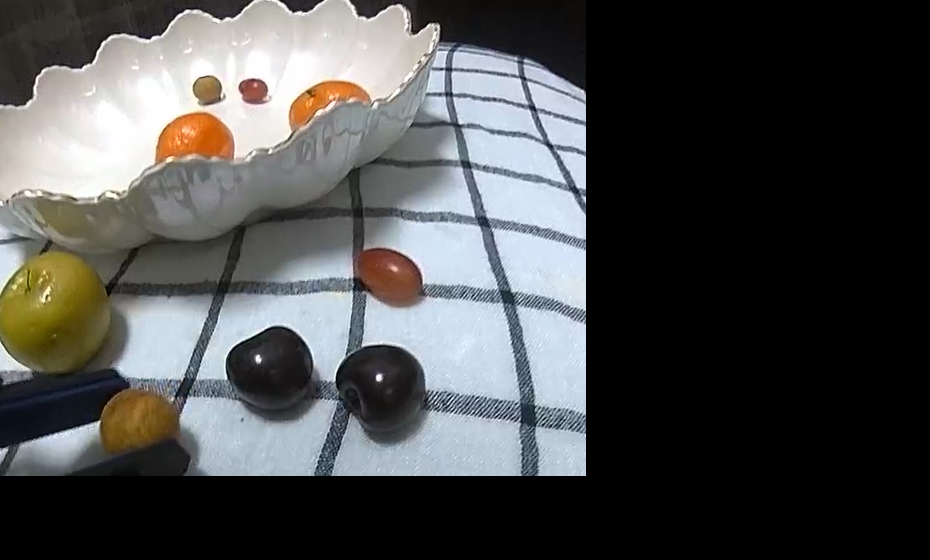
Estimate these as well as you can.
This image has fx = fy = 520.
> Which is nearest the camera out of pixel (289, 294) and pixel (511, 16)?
Pixel (289, 294).
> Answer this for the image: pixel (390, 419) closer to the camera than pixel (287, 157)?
Yes.
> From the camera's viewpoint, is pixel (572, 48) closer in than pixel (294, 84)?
No.
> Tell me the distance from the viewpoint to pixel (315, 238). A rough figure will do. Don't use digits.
Twenty-four centimetres.
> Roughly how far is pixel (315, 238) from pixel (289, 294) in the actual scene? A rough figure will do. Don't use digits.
Four centimetres.
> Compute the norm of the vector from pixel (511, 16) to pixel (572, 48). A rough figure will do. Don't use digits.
Eleven centimetres.
